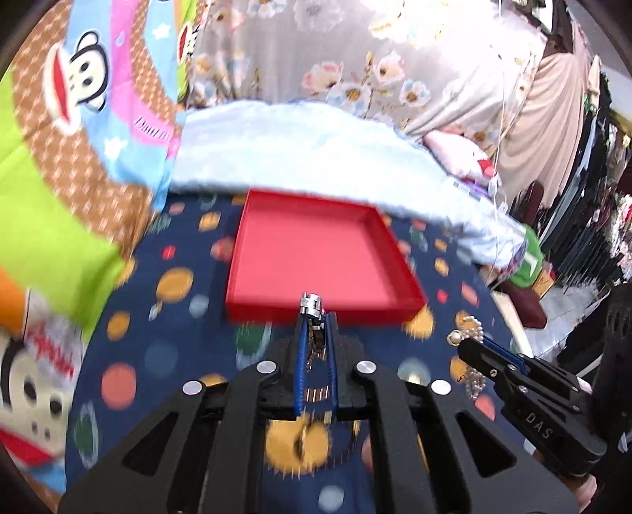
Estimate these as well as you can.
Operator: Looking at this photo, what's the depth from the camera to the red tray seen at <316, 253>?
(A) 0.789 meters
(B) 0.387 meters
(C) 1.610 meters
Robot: (B)
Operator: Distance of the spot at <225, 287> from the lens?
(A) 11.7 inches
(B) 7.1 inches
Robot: (A)
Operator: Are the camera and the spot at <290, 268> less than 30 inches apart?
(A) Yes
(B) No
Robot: (A)
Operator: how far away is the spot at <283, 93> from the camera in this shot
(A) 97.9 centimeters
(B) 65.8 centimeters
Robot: (A)
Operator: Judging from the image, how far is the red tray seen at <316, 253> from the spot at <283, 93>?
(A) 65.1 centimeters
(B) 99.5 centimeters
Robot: (B)
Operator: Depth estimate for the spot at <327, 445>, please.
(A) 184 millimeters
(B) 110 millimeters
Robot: (A)
